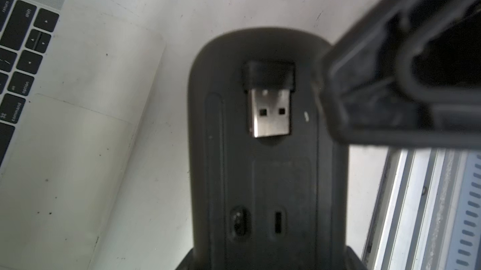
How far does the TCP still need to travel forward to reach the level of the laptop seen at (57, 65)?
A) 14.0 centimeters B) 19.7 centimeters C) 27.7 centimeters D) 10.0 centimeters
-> A) 14.0 centimeters
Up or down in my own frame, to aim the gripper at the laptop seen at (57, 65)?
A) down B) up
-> B) up
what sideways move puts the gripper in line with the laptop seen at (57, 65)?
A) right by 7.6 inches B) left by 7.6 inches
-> B) left by 7.6 inches
